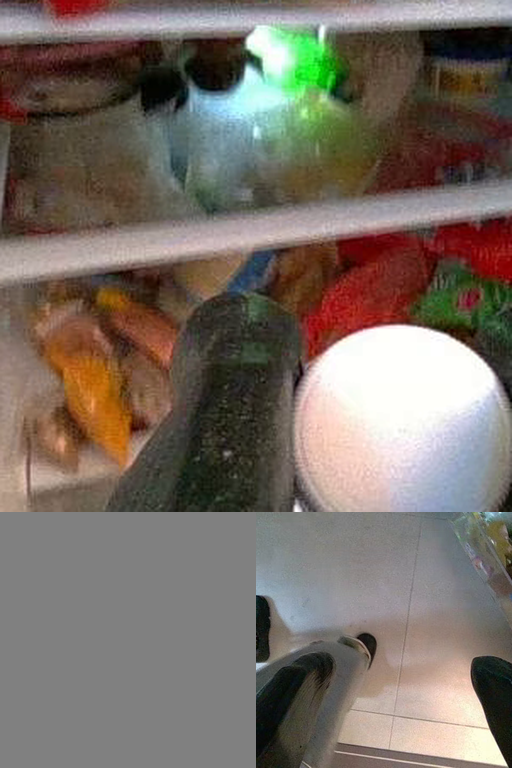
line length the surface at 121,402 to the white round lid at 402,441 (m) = 0.52
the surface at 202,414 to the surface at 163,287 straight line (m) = 0.48
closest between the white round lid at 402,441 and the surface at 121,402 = white round lid at 402,441
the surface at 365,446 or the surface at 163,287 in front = surface at 365,446
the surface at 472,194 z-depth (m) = 0.50
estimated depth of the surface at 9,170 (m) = 0.58
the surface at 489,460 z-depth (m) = 0.08
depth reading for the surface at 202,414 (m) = 0.07
